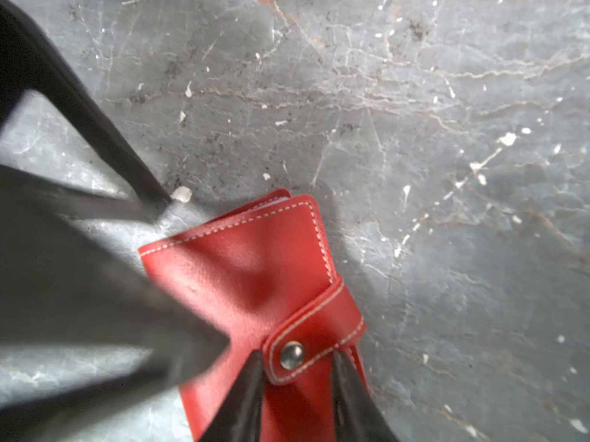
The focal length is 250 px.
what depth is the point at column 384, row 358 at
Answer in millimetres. 108 mm
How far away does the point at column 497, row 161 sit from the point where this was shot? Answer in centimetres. 10.8 cm
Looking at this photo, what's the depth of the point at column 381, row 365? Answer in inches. 4.3 in
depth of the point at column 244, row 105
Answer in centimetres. 12.6 cm
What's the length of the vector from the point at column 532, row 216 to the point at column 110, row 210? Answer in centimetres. 18.5 cm
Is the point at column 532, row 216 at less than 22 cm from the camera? yes
